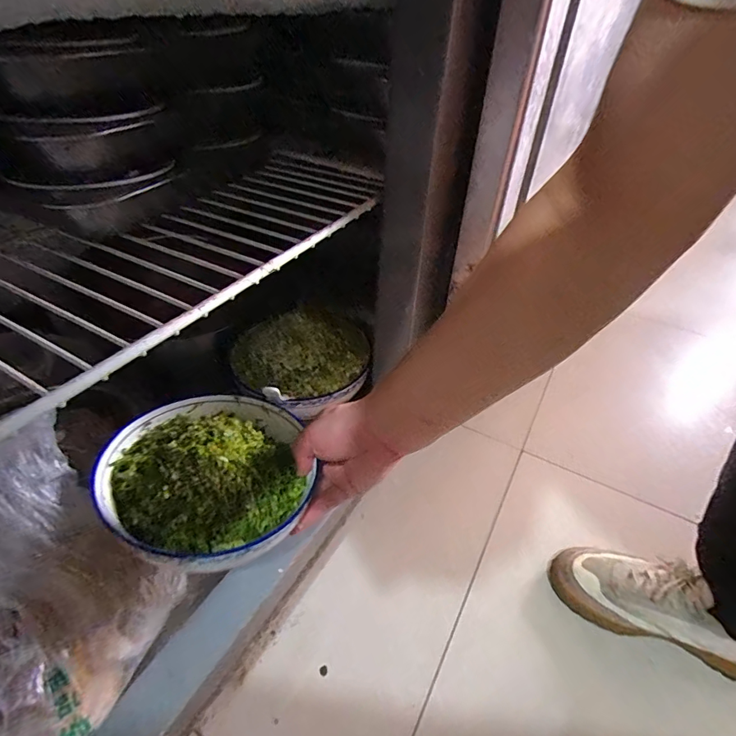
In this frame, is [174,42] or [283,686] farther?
[283,686]

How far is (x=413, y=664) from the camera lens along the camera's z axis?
1.843ft

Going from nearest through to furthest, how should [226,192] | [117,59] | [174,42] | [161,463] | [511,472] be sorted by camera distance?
[117,59]
[174,42]
[161,463]
[226,192]
[511,472]

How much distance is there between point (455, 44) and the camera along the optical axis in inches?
13.59

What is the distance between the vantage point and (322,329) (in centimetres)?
58.4

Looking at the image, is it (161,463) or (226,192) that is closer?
(161,463)

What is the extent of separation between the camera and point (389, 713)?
528mm

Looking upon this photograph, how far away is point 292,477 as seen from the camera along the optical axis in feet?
1.456

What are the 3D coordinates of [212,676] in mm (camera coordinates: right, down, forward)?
(-145, 288, 408)

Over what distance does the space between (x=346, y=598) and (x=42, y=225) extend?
560 mm

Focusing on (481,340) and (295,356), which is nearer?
(481,340)

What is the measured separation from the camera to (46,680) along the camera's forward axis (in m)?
0.330

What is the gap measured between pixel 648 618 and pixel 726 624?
0.260ft

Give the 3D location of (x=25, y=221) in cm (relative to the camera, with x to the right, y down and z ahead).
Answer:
(-26.9, -11.5, 34.4)

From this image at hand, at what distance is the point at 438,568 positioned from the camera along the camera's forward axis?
0.662 meters

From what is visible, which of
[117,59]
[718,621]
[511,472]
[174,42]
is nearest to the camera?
[117,59]

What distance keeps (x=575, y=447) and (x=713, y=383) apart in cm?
25.4

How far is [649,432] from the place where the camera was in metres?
0.777

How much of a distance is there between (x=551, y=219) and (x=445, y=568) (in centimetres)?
54.7

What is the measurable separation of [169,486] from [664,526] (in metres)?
0.726

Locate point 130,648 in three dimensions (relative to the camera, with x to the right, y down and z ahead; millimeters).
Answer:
(-206, 243, 379)

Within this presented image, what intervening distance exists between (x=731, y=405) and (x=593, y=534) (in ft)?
1.079

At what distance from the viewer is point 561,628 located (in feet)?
2.046
